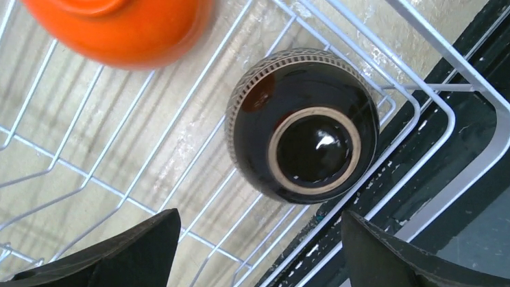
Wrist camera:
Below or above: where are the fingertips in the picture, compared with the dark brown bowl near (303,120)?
Below.
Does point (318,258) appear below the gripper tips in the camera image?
Yes.
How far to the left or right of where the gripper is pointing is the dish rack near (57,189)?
Left 19.1 cm.
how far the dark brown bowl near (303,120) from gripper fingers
~5.6 cm.
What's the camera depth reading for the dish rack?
~26.8 cm.
